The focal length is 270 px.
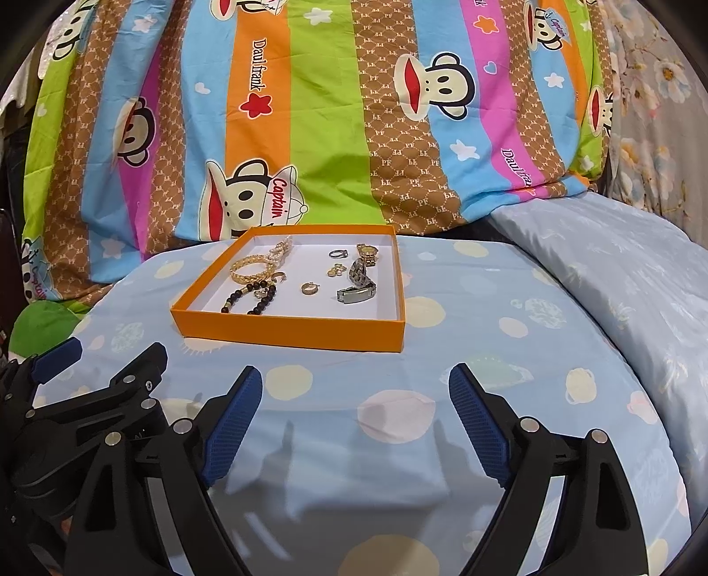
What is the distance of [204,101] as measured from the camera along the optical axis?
1.283ft

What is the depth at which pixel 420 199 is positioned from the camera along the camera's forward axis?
440 millimetres

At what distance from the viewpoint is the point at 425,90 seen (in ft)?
1.528

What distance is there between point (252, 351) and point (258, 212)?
12.84 inches

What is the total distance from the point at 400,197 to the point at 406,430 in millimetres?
396

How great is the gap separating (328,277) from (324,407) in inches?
6.68

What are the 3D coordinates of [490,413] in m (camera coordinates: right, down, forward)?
(0.042, 0.036, 0.072)

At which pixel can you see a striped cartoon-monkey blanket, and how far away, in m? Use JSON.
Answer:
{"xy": [310, 133], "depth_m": 0.457}

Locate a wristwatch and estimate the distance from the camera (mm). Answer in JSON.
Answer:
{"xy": [359, 277], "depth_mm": 289}

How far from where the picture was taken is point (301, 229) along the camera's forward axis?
1.235 feet

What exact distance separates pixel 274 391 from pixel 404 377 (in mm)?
94

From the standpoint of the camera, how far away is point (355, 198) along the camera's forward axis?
48.7 centimetres

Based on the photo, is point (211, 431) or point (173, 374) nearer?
point (211, 431)

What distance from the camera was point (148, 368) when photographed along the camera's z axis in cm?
11.1

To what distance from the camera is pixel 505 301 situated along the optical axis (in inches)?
10.22

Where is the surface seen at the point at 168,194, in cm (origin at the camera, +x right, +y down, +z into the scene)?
(-41.8, -23.1, 47.6)

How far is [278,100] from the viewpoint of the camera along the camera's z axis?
44.3 cm

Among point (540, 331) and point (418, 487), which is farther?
point (540, 331)

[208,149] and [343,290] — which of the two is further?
[208,149]
